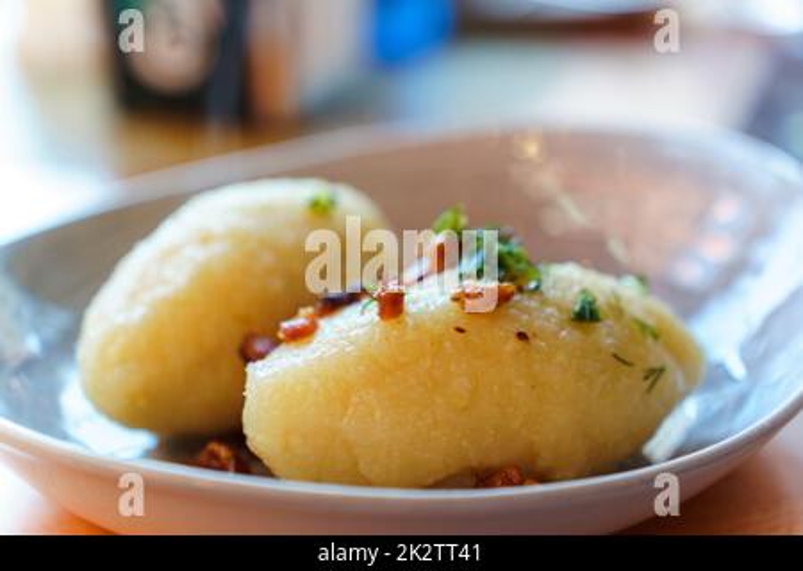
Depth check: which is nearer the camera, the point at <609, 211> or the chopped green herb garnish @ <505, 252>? the chopped green herb garnish @ <505, 252>
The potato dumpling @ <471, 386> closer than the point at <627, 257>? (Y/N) Y
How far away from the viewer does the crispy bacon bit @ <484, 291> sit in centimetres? 39.7cm.
